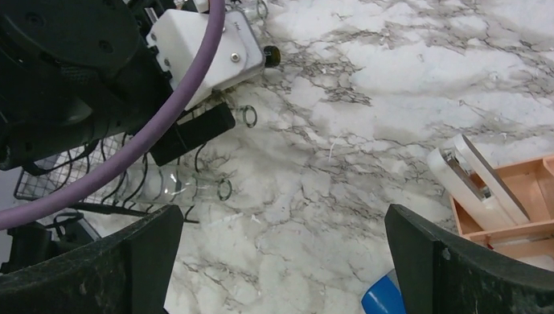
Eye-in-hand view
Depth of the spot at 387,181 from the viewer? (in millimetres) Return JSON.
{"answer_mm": 394}
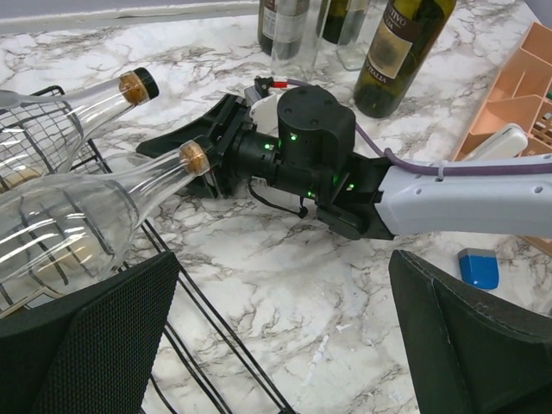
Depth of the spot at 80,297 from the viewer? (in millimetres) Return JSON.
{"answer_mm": 97}
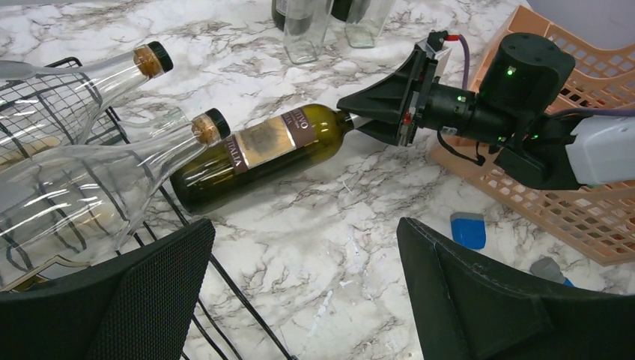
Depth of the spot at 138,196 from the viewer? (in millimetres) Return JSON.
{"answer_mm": 272}
